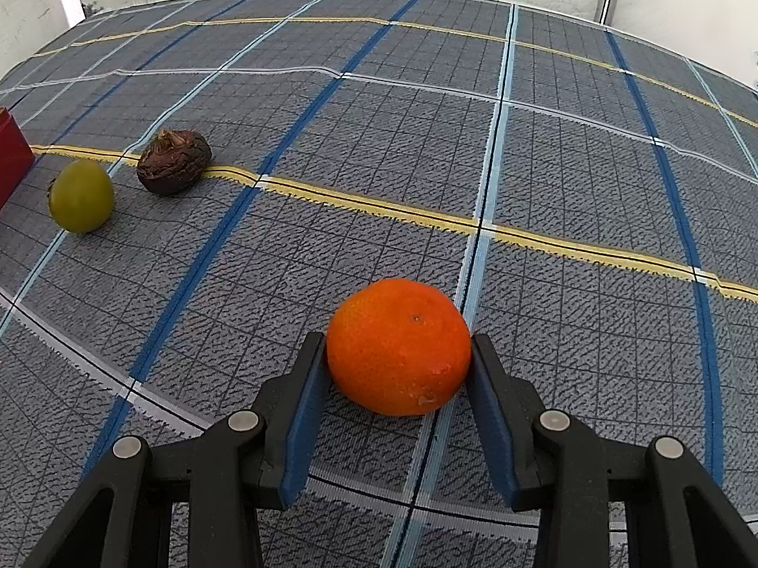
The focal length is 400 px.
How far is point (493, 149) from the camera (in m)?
0.20
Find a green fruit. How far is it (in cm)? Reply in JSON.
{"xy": [81, 192], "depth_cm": 14.4}
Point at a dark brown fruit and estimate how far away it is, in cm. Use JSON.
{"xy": [175, 157], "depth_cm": 16.4}
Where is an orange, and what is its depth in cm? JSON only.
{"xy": [396, 339], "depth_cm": 9.9}
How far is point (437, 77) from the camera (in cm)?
24.4
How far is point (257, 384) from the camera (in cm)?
11.9
